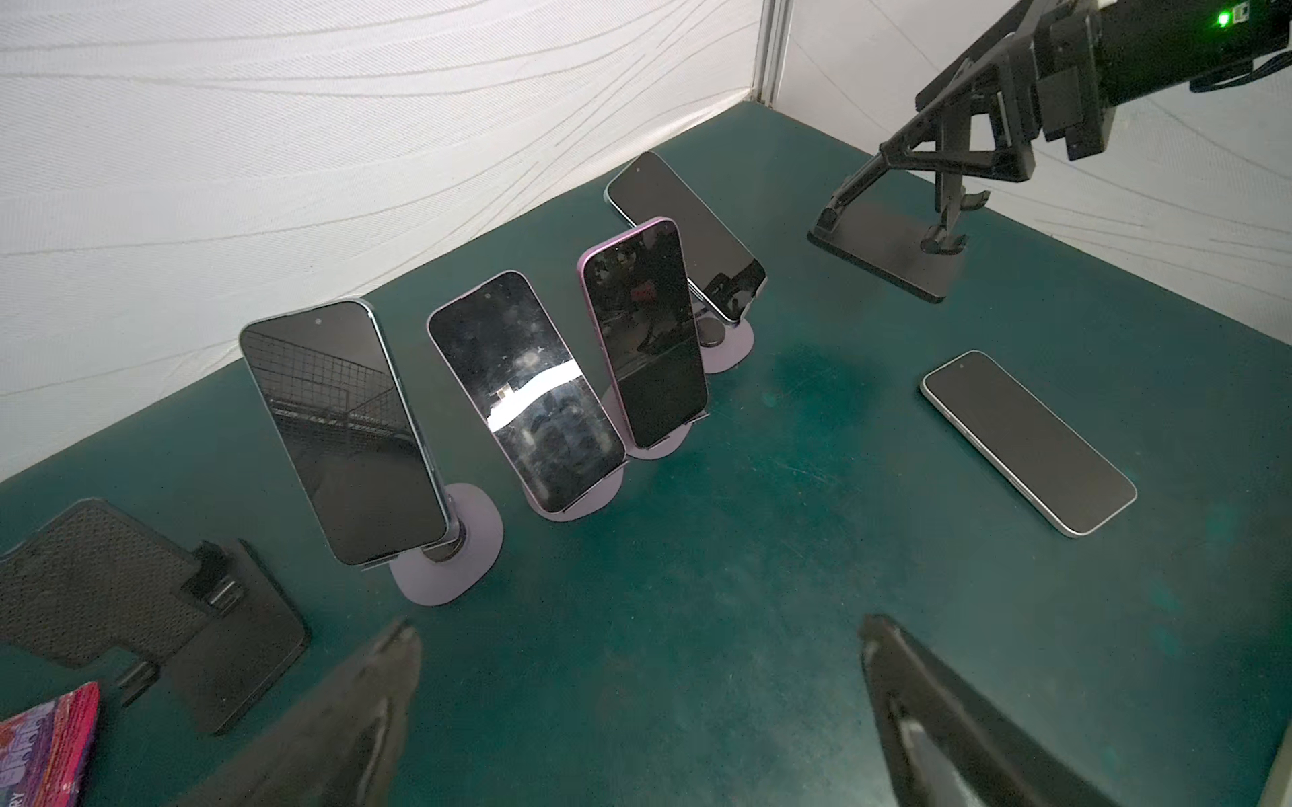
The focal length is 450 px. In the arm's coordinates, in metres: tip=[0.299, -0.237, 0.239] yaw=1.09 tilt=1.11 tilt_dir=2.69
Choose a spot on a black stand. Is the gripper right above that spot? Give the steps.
Black stand: pixel (101, 586)
Spot straight below the gripper: (655, 718)
Offset right in the picture ≈ -0.304 m
Offset up in the picture ≈ 0.056 m
Picture right, in the arm's axes = (cos(yaw), sin(yaw)) = (cos(1.09), sin(1.09)) = (0.462, 0.887)
Picture up, in the arm's axes = (-sin(yaw), cos(yaw)) = (-0.887, 0.462)
Move = offset right × picture right + offset up × picture up = -0.304 × (0.462, 0.887) + 0.056 × (-0.887, 0.462) = (-0.190, -0.244) m
Target = tip + move = (0.299, -0.237) + (-0.190, -0.244) = (0.109, -0.481) m
Length of the move = √((-0.190)² + (-0.244)²) = 0.309 m
Lined up (within 0.02 m)? 0.309 ≥ 0.02, so no
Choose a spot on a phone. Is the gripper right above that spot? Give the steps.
Phone: pixel (1065, 477)
Spot straight below the gripper: (655, 718)
Offset right in the picture ≈ 0.314 m
Offset up in the picture ≈ 0.137 m
Picture right, in the arm's axes = (cos(yaw), sin(yaw)) = (cos(1.09), sin(1.09)) = (0.462, 0.887)
Picture up, in the arm's axes = (-sin(yaw), cos(yaw)) = (-0.887, 0.462)
Move = offset right × picture right + offset up × picture up = 0.314 × (0.462, 0.887) + 0.137 × (-0.887, 0.462) = (0.024, 0.342) m
Target = tip + move = (0.299, -0.237) + (0.024, 0.342) = (0.323, 0.105) m
Length of the move = √(0.024² + 0.342²) = 0.343 m
Lined up (within 0.02 m)? 0.343 ≥ 0.02, so no
